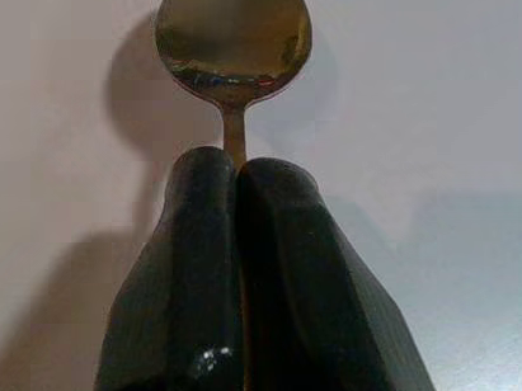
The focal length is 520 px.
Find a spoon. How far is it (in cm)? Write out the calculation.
Position in the image: (234, 27)
Opposite edges: (182, 86), (303, 2)
Size in the image = sqrt((303 - 182)^2 + (86 - 2)^2) = 147 px
Physical size ≈ 3.7 cm
Distance = focal length * physical size / size in the image = 520 * 3.7 / 147 = 13.1 cm
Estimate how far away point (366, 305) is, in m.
0.062
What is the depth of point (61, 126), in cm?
14.2
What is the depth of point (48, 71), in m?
0.151
